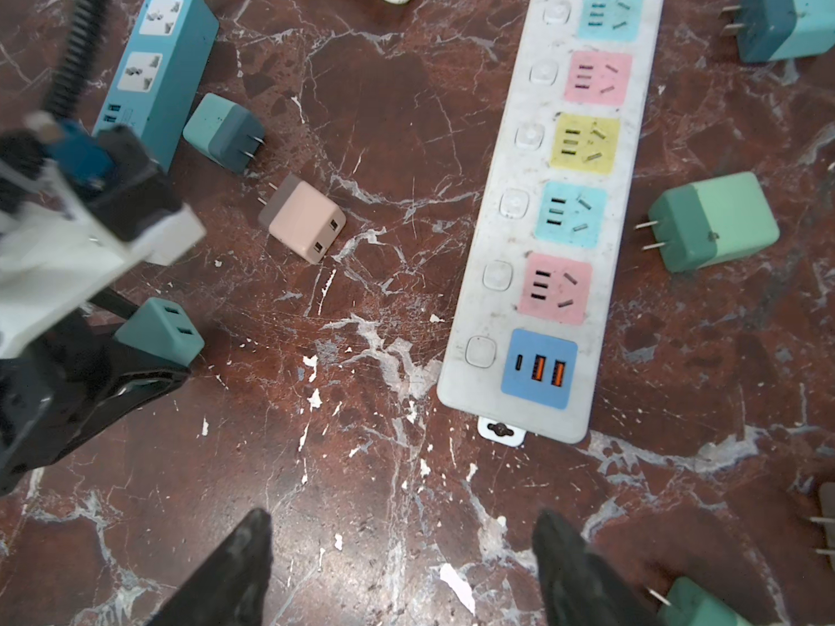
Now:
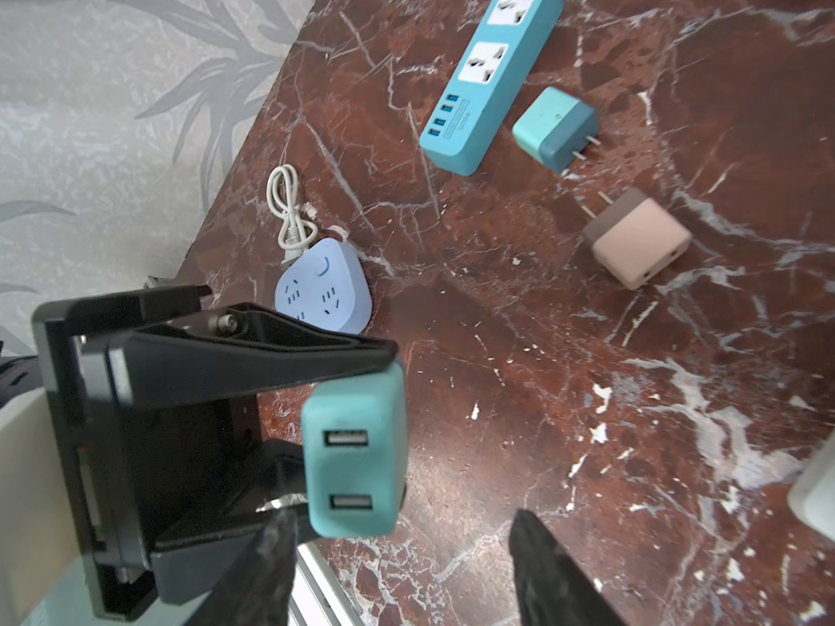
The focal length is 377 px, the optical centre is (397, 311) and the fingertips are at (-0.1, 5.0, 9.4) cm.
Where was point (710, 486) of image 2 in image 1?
[398, 407]
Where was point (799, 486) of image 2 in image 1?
[438, 380]
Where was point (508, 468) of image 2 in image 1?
[246, 469]
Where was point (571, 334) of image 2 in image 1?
[277, 318]
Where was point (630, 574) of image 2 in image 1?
[360, 513]
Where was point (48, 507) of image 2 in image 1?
out of view
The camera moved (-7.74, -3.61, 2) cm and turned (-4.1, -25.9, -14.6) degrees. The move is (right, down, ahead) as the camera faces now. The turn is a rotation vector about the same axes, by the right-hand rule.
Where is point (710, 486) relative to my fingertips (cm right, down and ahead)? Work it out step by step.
In image 1: (398, 407)
Lens distortion: small
Without the rotation = (398, 407) rotated by (4.1, 25.9, 14.6) degrees = (553, 406)
Parallax in x = 553 - 710 = -157 px
Pixels from centre = 553 - 397 = 156 px
Depth = (focal length * move right - pixels from centre * move ahead) / parallax = (377 * (-7.74) - 156 * 2) / (-157) = (-2917.98 - 312) / (-157) = -3229.98 / (-157) = 20.6 cm
Right of the camera ≈ 17.2 cm
Down from the camera ≈ 9.0 cm
From the fingertips = (right, down, depth) - fingertips = (17.2, 9.0, 20.6) - (-0.1, 5.0, 9.4) = (17.3, 4.0, 11.2) cm
Between the fingers? no
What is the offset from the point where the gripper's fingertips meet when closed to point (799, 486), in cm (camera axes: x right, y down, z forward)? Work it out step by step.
In image 1: (438, 380)
Lens distortion: small
Without the rotation = (438, 380) rotated by (4.1, 25.9, 14.6) degrees = (610, 394)
Parallax in x = 610 - 799 = -189 px
Pixels from centre = 610 - 397 = 213 px
Depth = (focal length * move right - pixels from centre * move ahead) / parallax = (377 * (-7.74) - 213 * 2) / (-189) = (-2917.98 - 426) / (-189) = -3343.98 / (-189) = 17.7 cm
Right of the camera ≈ 18.9 cm
Down from the camera ≈ 7.7 cm
From the fingertips = (right, down, depth) - fingertips = (18.9, 7.7, 17.7) - (-0.1, 5.0, 9.4) = (19.0, 2.7, 8.3) cm
Between the fingers? no
